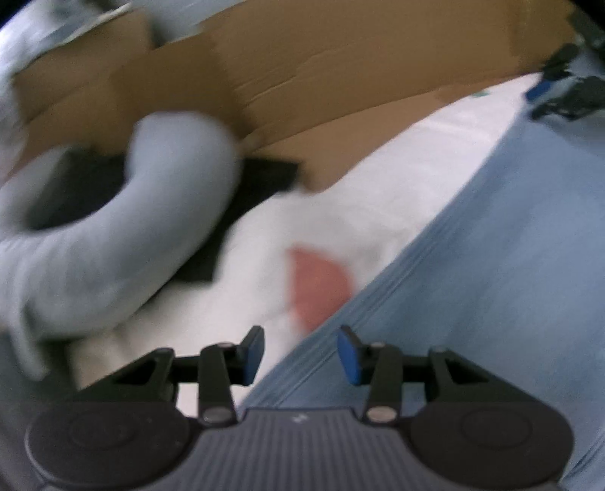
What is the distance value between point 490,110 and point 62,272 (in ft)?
1.816

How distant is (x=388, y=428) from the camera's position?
0.175ft

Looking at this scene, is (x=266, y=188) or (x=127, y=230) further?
(x=266, y=188)

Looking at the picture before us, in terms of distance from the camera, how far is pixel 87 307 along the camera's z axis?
161mm

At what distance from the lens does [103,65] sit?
0.199 metres

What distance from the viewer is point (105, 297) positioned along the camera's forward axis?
165 millimetres

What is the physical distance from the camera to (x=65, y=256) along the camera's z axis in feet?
0.522

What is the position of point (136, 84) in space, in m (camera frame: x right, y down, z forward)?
(-0.191, -0.214, 0.242)

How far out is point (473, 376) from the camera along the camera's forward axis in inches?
2.85

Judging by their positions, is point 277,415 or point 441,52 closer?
point 277,415

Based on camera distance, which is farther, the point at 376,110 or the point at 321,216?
the point at 376,110

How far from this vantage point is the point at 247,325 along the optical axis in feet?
0.663

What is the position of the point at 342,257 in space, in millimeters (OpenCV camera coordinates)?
(38, -6, 234)

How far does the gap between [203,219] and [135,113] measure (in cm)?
19.8

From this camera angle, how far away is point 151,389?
6.7cm

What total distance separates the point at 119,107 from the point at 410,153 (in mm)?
362

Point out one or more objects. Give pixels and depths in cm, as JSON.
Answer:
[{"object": "grey neck pillow", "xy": [124, 227], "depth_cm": 18.1}, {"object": "white sheet", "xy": [340, 196], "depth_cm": 30.3}]

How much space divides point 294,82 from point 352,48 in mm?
102
